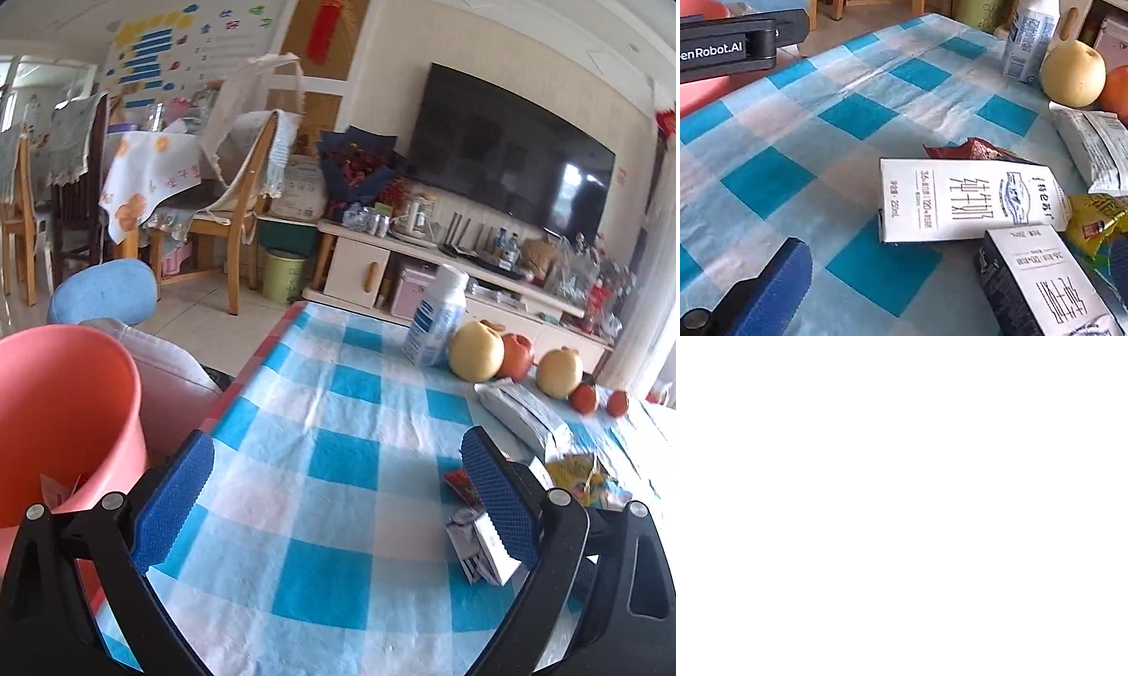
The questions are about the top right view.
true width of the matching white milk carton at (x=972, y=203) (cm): 5.3
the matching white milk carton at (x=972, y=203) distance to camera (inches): 9.4
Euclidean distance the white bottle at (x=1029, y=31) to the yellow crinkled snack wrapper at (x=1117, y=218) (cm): 25.9
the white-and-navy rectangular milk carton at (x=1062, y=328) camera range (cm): 17.7
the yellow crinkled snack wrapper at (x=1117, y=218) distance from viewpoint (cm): 24.5
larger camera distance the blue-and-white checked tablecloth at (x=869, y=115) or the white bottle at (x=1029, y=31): white bottle
